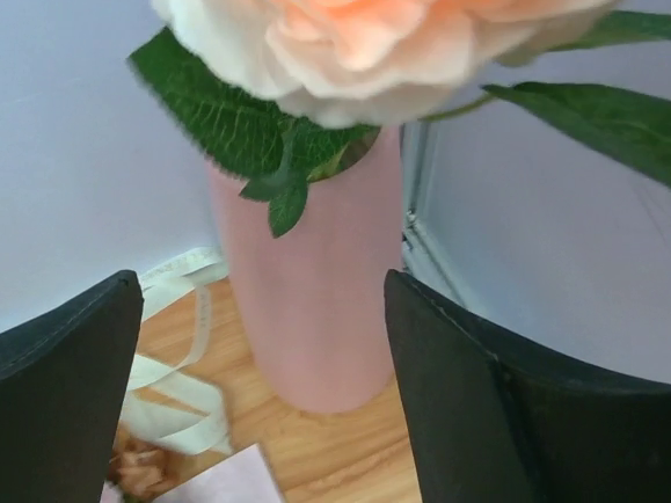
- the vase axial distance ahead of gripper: 5.9 centimeters
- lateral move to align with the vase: right 2.8 centimeters
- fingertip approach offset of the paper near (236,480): 1.0 centimeters
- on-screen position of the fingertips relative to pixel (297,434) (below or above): above
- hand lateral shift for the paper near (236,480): left 1.5 centimeters
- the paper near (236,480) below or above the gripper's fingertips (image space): below
